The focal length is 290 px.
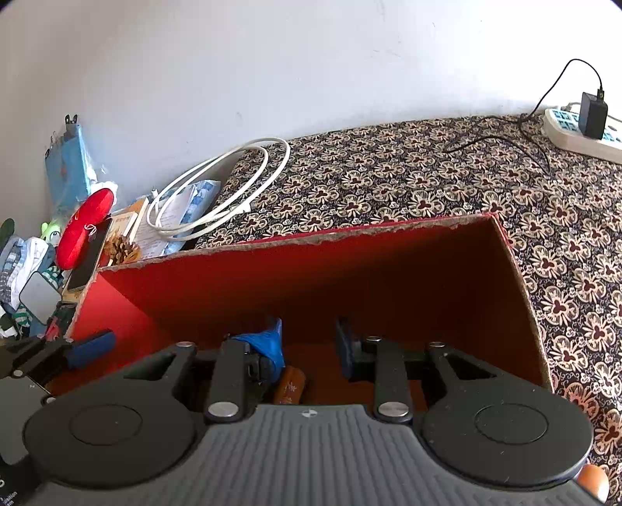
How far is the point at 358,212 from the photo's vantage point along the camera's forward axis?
1.110ft

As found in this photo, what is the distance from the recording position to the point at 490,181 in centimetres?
30.6

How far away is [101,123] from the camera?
0.496 metres

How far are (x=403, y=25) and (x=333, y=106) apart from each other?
0.194 metres

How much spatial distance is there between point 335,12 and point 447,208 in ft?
1.112

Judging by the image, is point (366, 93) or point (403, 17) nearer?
point (403, 17)

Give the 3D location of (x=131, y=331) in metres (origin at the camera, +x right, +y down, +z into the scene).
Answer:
(-0.167, 0.072, 0.225)

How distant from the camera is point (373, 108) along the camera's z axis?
0.450 meters

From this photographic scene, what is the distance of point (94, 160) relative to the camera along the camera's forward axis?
538 mm

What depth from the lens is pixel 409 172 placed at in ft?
1.172

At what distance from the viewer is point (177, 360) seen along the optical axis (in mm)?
75

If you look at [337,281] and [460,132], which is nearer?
[337,281]

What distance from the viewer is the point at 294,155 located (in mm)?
466

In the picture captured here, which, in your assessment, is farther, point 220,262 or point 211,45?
point 211,45

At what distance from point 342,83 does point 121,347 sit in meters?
0.481

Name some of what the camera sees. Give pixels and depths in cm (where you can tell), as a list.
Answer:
- black charger [583, 129]
- red cardboard box [521, 296]: 9.6 cm
- white cable coil [218, 191]

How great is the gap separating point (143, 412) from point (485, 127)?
526mm

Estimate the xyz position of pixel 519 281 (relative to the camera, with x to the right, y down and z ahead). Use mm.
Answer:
(87, 12, 98)
